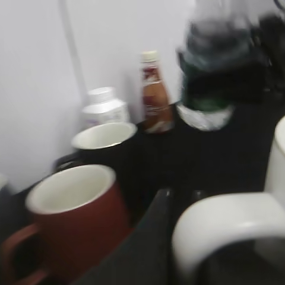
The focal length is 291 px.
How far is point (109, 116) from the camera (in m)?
0.523
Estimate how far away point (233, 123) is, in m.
0.595
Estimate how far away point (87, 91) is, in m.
0.577
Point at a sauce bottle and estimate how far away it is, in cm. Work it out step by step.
Position in the image: (153, 91)
Edges: (153, 51), (159, 132)
Apparent span = sqrt((159 - 153)^2 + (132 - 51)^2) = 81 px
True span ≈ 16.2 cm
Distance = focal length * true span / apparent span = 291 * 16.2 / 81 = 58.2 cm
